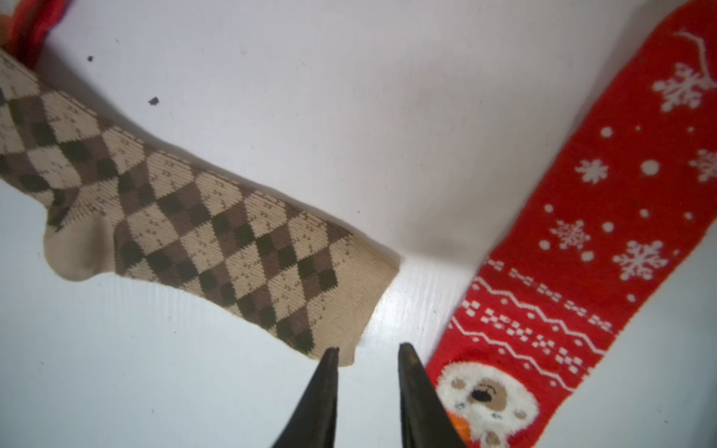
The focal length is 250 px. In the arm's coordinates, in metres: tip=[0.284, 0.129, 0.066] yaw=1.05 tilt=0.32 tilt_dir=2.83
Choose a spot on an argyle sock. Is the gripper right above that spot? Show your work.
Argyle sock: pixel (217, 236)
Going straight down, the gripper lands at: (367, 294)
Offset right in the image ≈ -0.092 m
Offset up in the image ≈ 0.032 m
Image right, in the arm's axes = (cos(yaw), sin(yaw)) = (cos(1.05), sin(1.05)) = (0.498, 0.867)
Image up, in the arm's axes = (-sin(yaw), cos(yaw)) = (-0.867, 0.498)
Move = offset right × image right + offset up × image up = -0.092 × (0.498, 0.867) + 0.032 × (-0.867, 0.498) = (-0.074, -0.064) m
Target = tip + move = (0.284, 0.129) + (-0.074, -0.064) = (0.210, 0.065) m
Length of the move = √((-0.074)² + (-0.064)²) = 0.098 m
Lined up (within 0.02 m)? 0.098 ≥ 0.02, so no
